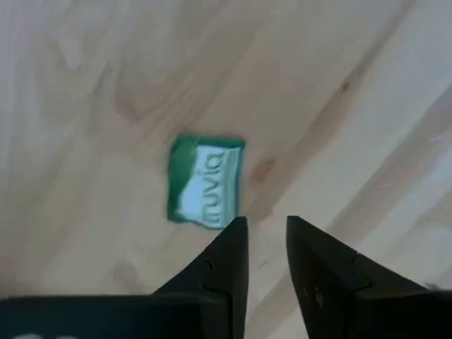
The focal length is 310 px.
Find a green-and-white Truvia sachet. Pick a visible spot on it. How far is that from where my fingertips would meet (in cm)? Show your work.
Where the fingertips would meet: pixel (265, 225), depth ≈ 11.0 cm
Green-and-white Truvia sachet: pixel (205, 182), depth ≈ 15.5 cm
Forward = object depth − fingertip depth = 15.5 − 11.0 = 4.5 cm
Right of the fingertips ≈ -2.6 cm
Down from the fingertips ≈ -1.4 cm
Straight-line distance = √(forward² + right² + down²) = √(4.5² + (-2.6)² + (-1.4)²) = 5.4 cm
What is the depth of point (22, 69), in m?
0.127
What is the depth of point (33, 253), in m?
0.165
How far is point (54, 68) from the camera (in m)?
0.129
